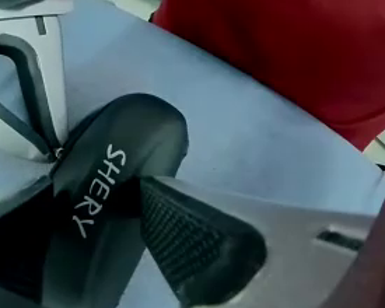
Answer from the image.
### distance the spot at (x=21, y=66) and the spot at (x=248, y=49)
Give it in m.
I'd say 0.244 m.

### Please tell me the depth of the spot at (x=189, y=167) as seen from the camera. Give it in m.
Roughly 0.204 m from the viewpoint.

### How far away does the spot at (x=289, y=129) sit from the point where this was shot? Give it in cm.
About 25.6 cm from the camera.

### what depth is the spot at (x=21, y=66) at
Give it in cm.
It's about 10.6 cm away.

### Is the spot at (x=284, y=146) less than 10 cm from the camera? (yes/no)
No.

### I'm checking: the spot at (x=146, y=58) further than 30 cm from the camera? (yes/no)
No.

